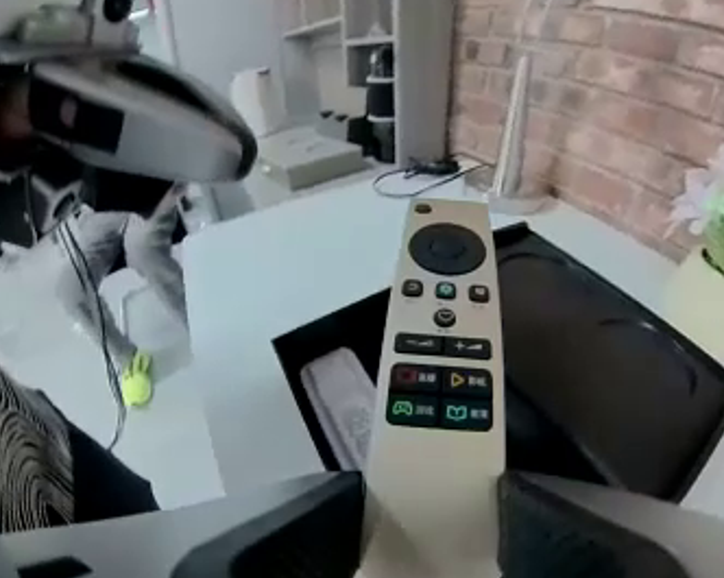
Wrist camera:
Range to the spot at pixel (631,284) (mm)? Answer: around 334mm
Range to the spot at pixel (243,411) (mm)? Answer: around 278mm
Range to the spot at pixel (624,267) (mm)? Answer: around 360mm
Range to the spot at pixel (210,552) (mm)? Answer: around 49mm
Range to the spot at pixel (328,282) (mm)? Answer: around 402mm
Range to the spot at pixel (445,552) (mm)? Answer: around 81mm
